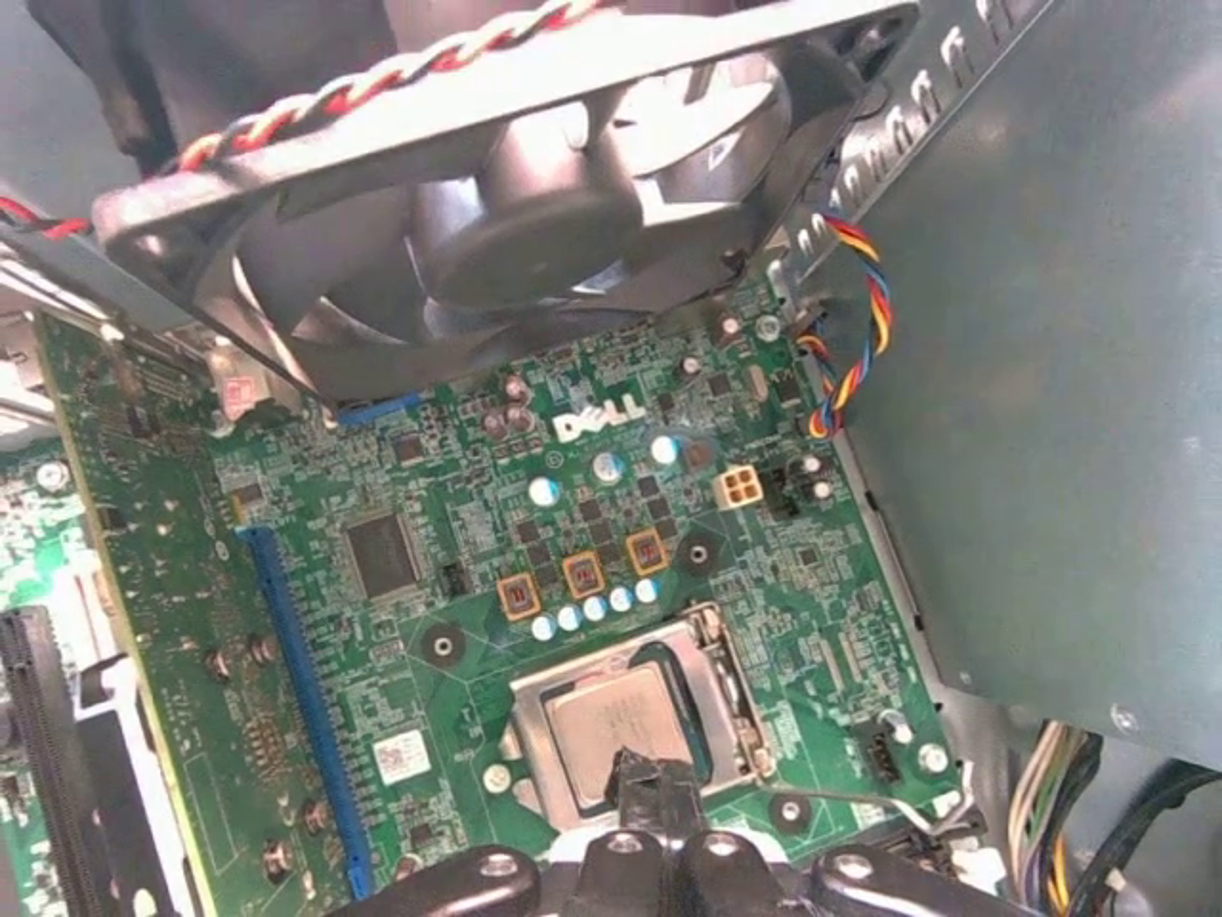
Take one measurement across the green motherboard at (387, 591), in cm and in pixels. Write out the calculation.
Actual size ≈ 18.5 cm
Endpoints: (125, 621), (865, 538)
Size in pixels = √((865 - 125)² + (621 - 538)²) = 745 px
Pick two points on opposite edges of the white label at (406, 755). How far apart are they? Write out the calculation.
Actual size ≈ 1.3 cm
Endpoints: (379, 765), (426, 749)
Size in pixels = √((426 - 379)² + (765 - 749)²) = 50 px
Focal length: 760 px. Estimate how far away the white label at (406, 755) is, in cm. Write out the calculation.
Distance from the camera = focal length · actual size / size in pixels = 760 · 1.3 / 50 = 19.8 cm
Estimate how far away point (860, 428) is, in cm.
22.8
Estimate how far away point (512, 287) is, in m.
0.128
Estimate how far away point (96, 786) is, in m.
0.132
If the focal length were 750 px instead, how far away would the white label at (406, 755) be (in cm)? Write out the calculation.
Distance from the camera = focal length · actual size / size in pixels = 750 · 1.3 / 50 = 19.5 cm
